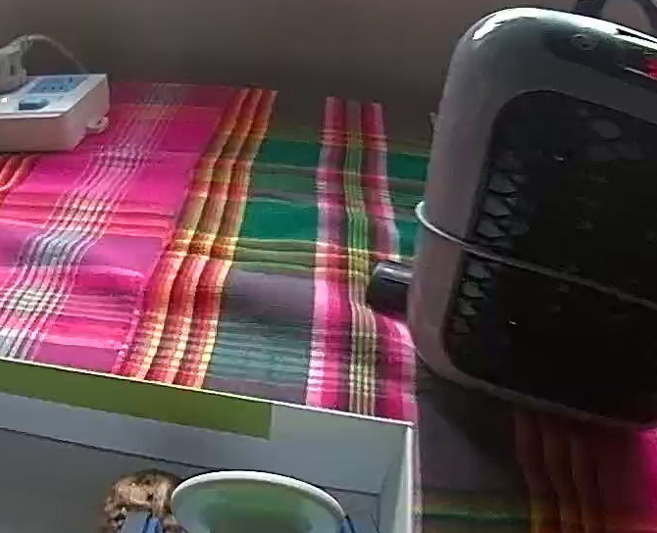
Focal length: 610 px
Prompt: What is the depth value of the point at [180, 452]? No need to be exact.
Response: 17 cm

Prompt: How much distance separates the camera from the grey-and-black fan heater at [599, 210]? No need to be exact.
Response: 16 cm

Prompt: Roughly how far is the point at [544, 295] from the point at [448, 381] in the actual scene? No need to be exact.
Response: 6 cm

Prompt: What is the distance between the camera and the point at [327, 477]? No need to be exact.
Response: 17 cm

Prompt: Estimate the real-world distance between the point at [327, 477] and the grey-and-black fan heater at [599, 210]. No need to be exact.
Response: 11 cm

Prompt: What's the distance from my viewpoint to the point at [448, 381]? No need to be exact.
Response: 22 cm

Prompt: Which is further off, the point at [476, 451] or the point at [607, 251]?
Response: the point at [476, 451]

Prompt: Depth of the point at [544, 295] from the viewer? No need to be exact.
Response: 17 cm

